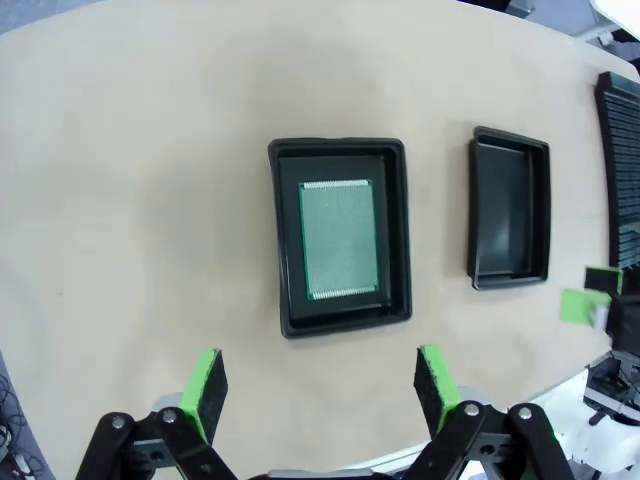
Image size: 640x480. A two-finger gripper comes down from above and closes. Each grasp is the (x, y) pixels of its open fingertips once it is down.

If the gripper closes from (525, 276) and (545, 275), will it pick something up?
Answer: No

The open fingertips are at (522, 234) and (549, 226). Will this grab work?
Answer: Yes

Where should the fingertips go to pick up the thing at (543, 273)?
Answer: [[506, 160], [510, 125]]

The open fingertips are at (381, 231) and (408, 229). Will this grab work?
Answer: Yes

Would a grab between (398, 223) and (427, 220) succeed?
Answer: No

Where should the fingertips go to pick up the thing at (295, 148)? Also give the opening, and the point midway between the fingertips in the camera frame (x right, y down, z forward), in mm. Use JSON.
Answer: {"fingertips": [[255, 262], [303, 261]], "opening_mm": 48, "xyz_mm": [-40, 17, 354]}

